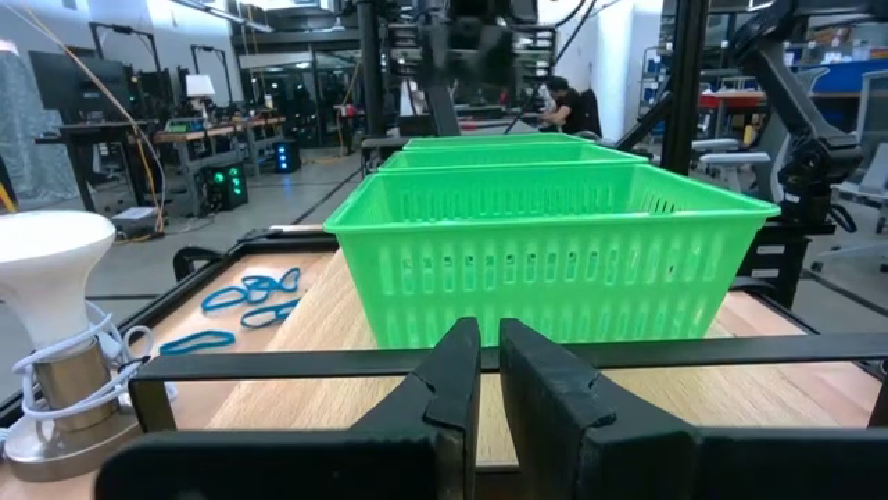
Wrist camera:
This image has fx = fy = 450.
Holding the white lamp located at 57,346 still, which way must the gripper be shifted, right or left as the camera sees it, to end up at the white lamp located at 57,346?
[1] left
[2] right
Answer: [1]
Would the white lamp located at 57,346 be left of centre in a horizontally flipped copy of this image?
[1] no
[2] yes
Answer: [1]
